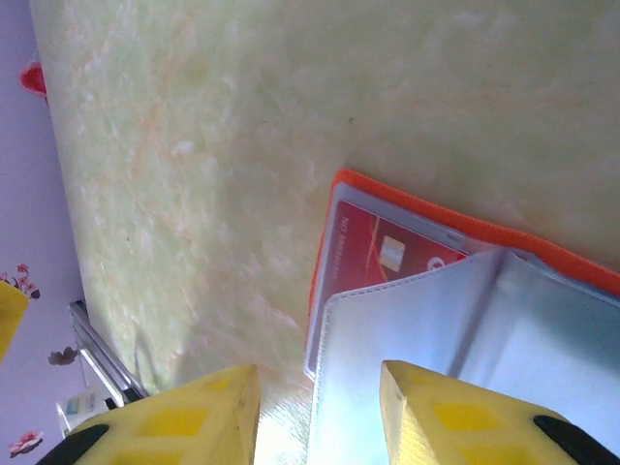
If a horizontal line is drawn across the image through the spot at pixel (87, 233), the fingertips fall below it.
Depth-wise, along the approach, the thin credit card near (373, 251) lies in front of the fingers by 51 millimetres.
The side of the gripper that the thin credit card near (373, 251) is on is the right.
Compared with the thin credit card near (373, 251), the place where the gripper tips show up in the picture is lower.
